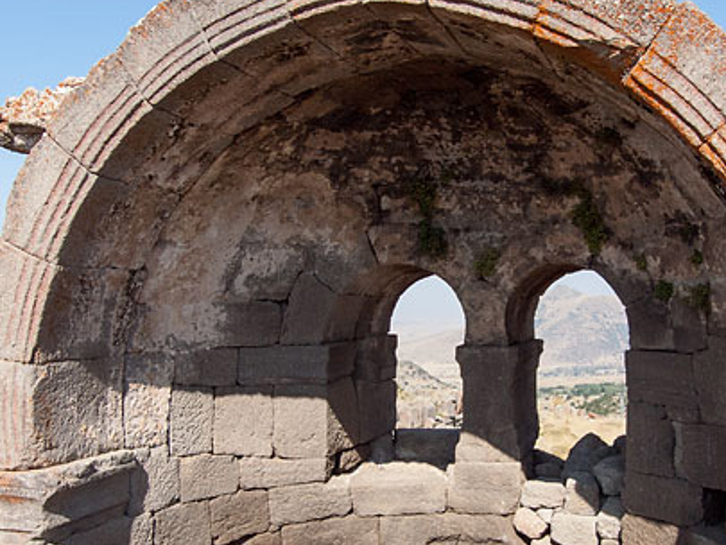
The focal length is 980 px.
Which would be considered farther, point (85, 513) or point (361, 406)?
point (361, 406)

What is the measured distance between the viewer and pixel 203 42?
609cm

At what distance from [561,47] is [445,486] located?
4371 millimetres

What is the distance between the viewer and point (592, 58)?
17.4ft

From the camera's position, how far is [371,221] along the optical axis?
845 centimetres

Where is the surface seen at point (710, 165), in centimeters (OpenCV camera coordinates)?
(181, -56, 504)

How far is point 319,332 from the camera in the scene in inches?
330

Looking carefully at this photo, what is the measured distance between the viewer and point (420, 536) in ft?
27.8

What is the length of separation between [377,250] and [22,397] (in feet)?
10.4

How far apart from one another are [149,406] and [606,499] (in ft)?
12.5

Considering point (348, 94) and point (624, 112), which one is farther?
point (348, 94)

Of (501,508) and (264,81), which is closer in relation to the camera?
(264,81)

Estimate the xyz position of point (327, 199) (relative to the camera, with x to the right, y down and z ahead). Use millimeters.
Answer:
(-291, -600, 8352)

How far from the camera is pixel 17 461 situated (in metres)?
6.55

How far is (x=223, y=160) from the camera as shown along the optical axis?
294 inches

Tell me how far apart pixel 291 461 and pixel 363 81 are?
3.24 metres

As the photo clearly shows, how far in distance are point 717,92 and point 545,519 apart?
438 cm

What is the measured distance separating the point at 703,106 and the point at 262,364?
4.58 meters

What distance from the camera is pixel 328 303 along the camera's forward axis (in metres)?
8.40

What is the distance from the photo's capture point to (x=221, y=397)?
834 centimetres

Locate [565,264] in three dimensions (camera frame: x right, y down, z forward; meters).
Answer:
(1.68, -0.07, 8.05)
